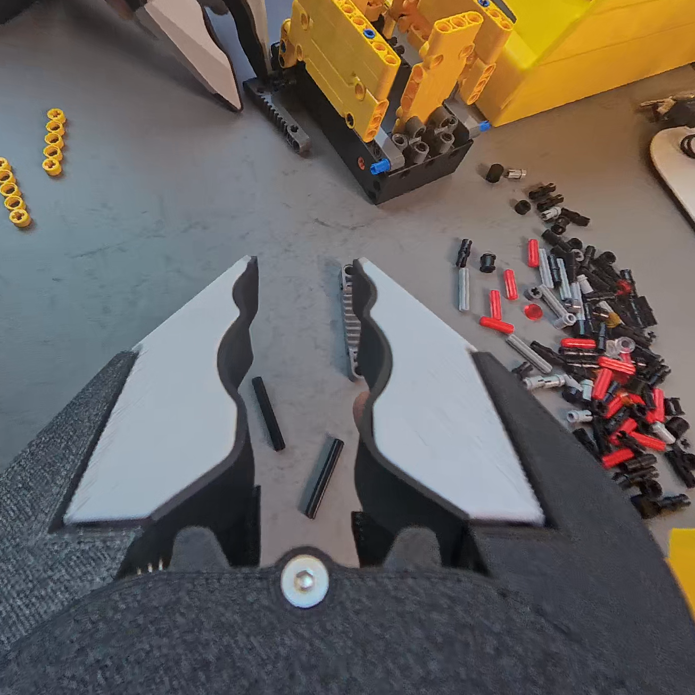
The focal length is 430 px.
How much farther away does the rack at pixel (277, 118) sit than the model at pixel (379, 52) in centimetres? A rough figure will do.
Something like 6 cm.
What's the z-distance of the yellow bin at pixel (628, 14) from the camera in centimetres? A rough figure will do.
Somewhere near 20 cm.
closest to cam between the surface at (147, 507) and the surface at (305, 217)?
The closer one is the surface at (147, 507).
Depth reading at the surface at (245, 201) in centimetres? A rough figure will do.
I'd say 21 cm.
